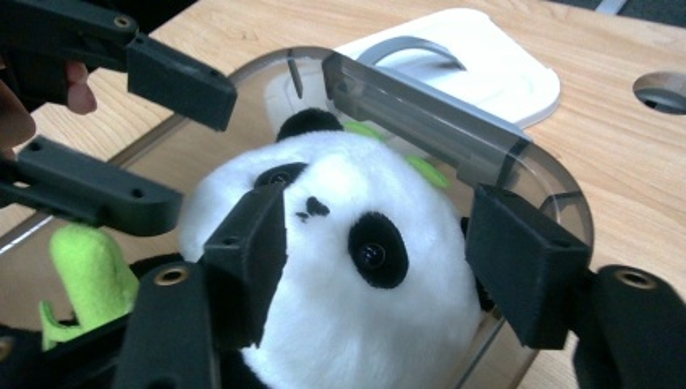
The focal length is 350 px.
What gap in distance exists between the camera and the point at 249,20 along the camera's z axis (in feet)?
1.48

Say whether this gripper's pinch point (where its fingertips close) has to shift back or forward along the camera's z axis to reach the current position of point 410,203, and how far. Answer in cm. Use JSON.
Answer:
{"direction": "forward", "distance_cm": 2.2}

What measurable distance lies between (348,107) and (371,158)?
1.69 inches

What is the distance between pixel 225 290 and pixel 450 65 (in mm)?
313

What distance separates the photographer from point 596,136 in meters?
0.27

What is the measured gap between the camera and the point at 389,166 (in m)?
0.14

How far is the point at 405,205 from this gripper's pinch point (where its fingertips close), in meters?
0.03

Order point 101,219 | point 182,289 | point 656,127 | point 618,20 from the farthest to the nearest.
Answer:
point 618,20 > point 656,127 > point 101,219 > point 182,289

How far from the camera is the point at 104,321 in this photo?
9.9 cm

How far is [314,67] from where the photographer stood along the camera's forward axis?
6.66 inches

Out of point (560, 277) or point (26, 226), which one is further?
point (26, 226)

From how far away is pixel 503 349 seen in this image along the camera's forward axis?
0.08 m

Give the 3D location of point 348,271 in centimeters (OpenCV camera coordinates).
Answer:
(0.2, 2.6, 11.9)

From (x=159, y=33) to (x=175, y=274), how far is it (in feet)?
1.71

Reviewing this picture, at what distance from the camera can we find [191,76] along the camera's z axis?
115 mm

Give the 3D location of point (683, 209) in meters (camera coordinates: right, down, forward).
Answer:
(0.219, 0.010, 0.225)

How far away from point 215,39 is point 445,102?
396 millimetres

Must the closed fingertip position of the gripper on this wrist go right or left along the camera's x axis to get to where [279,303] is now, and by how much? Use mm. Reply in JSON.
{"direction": "left", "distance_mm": 29}

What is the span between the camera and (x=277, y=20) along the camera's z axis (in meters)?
0.44

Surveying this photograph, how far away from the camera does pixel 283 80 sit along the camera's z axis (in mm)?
177

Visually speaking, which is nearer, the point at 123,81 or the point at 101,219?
the point at 101,219

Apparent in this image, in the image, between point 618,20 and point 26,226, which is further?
point 618,20

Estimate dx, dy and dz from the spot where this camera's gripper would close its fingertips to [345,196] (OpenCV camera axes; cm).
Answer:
(-0.8, -0.6, 1.5)

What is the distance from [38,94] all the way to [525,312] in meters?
0.19

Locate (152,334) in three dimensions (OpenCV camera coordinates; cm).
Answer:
(-2.9, 2.1, 5.3)

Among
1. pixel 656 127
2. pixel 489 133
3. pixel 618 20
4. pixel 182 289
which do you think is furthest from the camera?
pixel 618 20

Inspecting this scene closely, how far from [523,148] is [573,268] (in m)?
0.06
